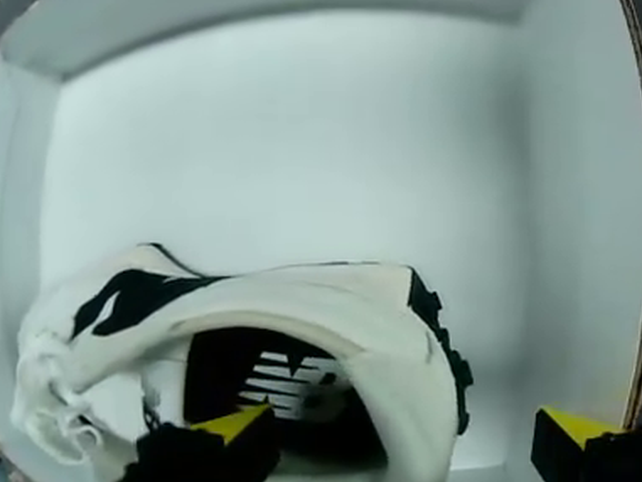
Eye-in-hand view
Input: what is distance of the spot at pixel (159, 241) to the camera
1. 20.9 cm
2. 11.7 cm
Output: 1
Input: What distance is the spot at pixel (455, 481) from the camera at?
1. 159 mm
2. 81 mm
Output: 1
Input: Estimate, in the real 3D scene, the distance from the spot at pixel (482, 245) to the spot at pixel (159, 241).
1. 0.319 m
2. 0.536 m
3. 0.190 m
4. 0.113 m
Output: 3
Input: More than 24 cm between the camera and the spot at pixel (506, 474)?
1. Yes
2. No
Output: 2
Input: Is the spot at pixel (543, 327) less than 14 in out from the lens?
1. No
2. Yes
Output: 2
